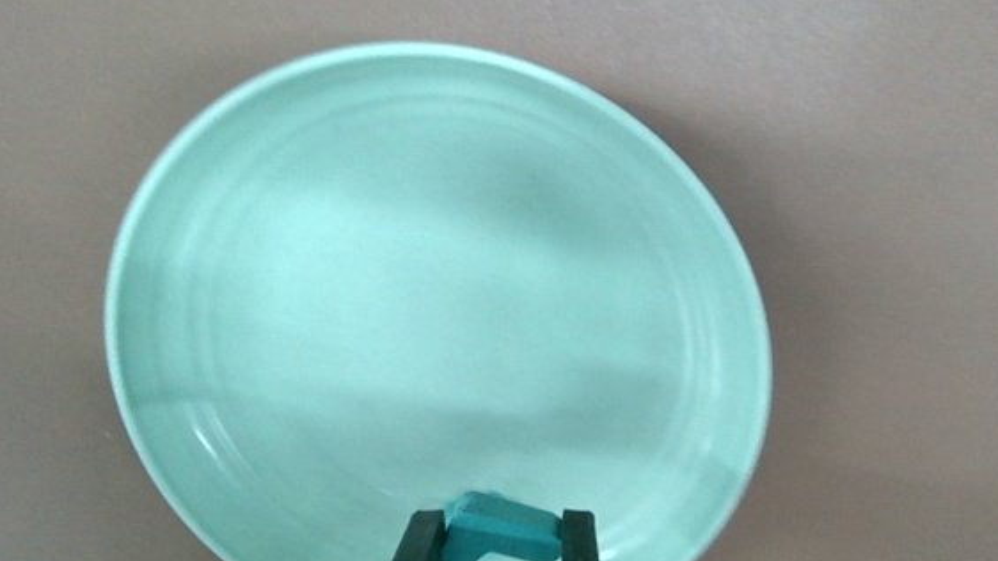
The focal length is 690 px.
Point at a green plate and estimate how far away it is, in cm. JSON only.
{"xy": [414, 300], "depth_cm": 21.7}
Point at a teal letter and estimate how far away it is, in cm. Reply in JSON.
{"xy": [496, 529], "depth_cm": 15.2}
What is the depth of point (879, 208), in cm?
20.5
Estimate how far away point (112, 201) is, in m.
0.216
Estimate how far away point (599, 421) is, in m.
0.226
